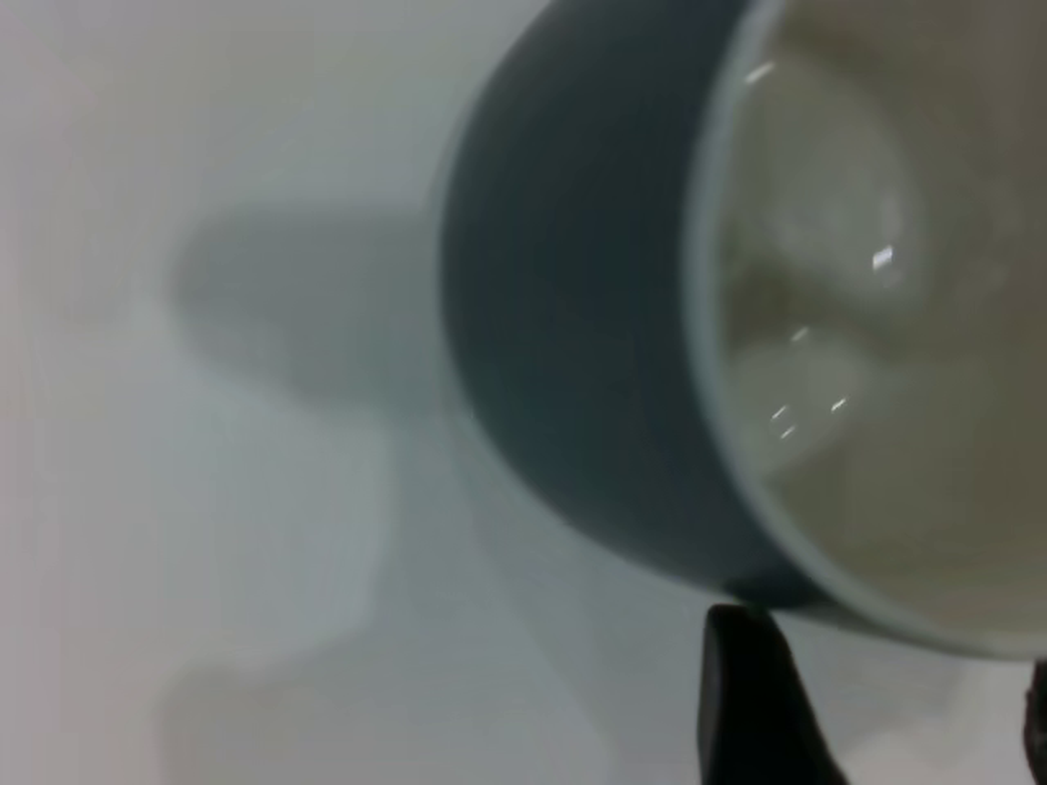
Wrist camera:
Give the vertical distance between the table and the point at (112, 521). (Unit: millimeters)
0
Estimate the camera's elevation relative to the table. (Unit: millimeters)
160
